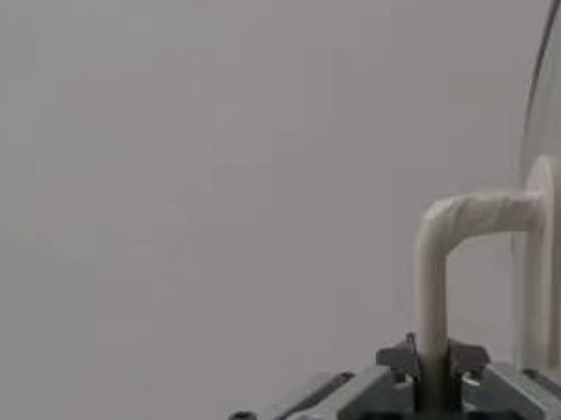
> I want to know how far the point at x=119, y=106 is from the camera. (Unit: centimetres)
About 60.8 centimetres.
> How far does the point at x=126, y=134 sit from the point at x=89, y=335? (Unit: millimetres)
About 190 millimetres.
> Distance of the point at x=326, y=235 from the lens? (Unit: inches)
About 19.8 inches.
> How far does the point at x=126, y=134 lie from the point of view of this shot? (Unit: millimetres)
About 602 millimetres.
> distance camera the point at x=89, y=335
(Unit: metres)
About 0.603 metres.
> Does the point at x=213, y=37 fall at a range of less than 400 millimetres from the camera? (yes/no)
No.
